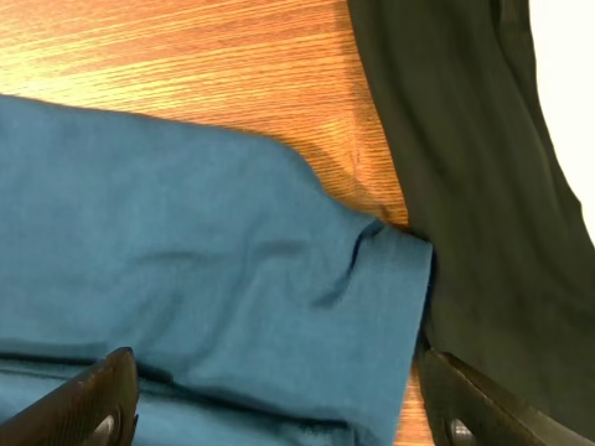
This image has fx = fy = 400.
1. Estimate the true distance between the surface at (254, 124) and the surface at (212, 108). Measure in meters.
0.027 m
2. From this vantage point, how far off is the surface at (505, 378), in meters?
0.218 m
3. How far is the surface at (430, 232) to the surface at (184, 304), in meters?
0.152 m
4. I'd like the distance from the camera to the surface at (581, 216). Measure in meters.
0.202 m
